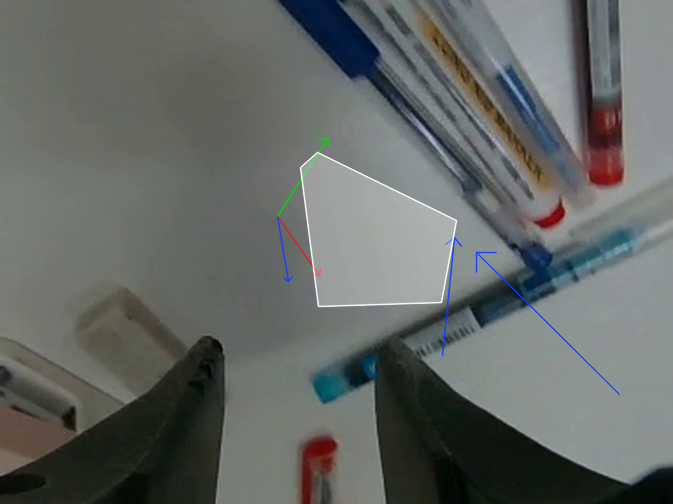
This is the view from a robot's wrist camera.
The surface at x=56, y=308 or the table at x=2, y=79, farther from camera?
The surface at x=56, y=308 is more distant.

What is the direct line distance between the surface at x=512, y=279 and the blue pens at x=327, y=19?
It comes to 10.0 cm.

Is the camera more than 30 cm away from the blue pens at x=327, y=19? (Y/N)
N.

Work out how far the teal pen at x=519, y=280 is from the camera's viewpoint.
The camera is 21.6 cm from the teal pen at x=519, y=280.

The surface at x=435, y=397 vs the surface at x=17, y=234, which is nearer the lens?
Looks like the surface at x=435, y=397.

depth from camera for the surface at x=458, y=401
It's roughly 10.4 cm from the lens.

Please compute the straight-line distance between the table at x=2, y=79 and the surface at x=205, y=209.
My estimate is 6.4 cm.

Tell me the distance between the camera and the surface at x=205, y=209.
Depth: 19.9 cm.

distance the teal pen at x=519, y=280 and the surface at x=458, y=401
Looks like 11.9 cm.

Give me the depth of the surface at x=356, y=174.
Roughly 19.6 cm.

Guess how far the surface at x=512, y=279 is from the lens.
Roughly 21.8 cm.

